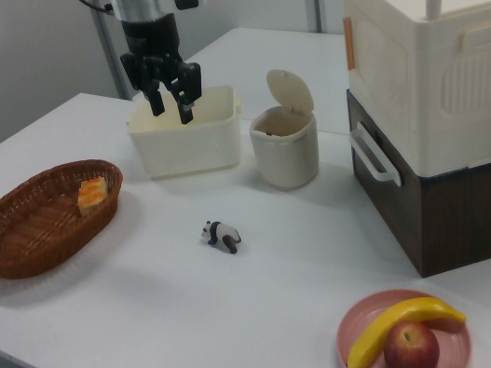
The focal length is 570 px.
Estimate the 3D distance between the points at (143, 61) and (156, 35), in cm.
7.3
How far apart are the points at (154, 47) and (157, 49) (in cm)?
0.6
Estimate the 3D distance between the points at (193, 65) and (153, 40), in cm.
6.6
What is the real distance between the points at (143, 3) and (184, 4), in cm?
5.7
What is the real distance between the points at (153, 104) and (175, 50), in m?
0.120
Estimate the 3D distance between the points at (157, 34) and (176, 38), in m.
0.035
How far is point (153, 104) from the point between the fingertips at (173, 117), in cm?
3.8
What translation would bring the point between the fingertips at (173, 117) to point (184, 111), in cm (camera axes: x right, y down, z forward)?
2.4, -0.7, -3.5
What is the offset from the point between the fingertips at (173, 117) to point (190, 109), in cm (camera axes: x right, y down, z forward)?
3.3, -1.0, -3.4
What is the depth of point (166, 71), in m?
0.837
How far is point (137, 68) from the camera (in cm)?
88.8
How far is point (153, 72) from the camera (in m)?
0.854
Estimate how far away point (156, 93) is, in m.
0.905
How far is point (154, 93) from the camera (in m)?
0.901
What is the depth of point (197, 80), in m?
0.839
